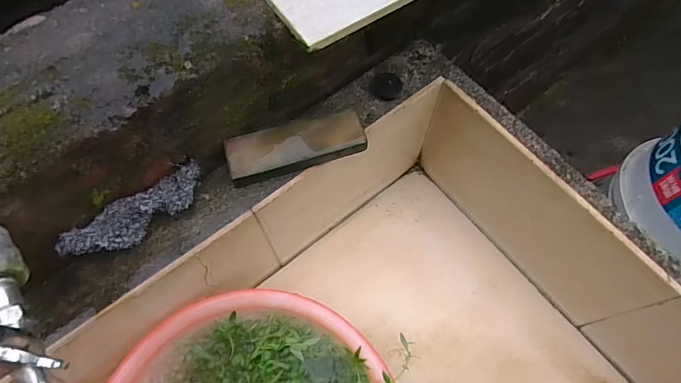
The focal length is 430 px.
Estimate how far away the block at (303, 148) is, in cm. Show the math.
Endpoints: (227, 164), (362, 126)
True size ≈ 15.2 cm
Size in the image = √((362 - 227)² + (164 - 126)²) = 140 px
Distance from the camera = focal length × true size / size in the image = 430 × 15.2 / 140 = 46.7 cm
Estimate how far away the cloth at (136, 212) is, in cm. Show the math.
Endpoints: (57, 253), (201, 173)
True size ≈ 16.1 cm
Size in the image = √((201 - 57)² + (253 - 173)²) = 165 px
Distance from the camera = focal length × true size / size in the image = 430 × 16.1 / 165 = 42.0 cm
